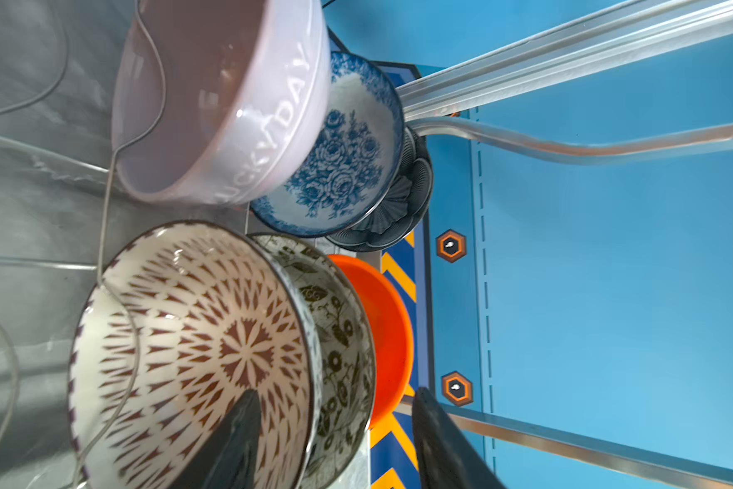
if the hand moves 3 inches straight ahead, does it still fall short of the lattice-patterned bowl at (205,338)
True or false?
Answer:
False
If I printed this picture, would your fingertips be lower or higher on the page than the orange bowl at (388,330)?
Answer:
The fingertips are lower in the picture.
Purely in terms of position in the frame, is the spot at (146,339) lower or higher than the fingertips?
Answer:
The spot at (146,339) is higher in the frame.
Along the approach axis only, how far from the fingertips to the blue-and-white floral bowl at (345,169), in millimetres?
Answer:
Roughly 167 millimetres.
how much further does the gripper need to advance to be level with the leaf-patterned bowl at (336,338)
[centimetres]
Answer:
6.5 centimetres forward.
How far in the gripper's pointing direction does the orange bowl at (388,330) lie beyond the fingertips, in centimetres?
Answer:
That'd be 8.8 centimetres.
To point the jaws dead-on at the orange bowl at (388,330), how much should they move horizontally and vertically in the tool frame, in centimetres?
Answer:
The sideways and vertical offset from the gripper's axis to the orange bowl at (388,330) is 3.4 centimetres to the right and 4.9 centimetres down.
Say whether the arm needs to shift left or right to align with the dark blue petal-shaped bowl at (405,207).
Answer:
The dark blue petal-shaped bowl at (405,207)? right.
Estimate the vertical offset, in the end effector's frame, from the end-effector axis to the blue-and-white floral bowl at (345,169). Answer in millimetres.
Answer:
For the arm to point straight at the blue-and-white floral bowl at (345,169), its up/down shift in the end effector's frame is 36 millimetres up.
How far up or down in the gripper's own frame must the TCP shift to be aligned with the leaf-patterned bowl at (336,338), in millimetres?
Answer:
The up/down move of the end effector in its own frame that lines it up with the leaf-patterned bowl at (336,338) is 35 millimetres down.
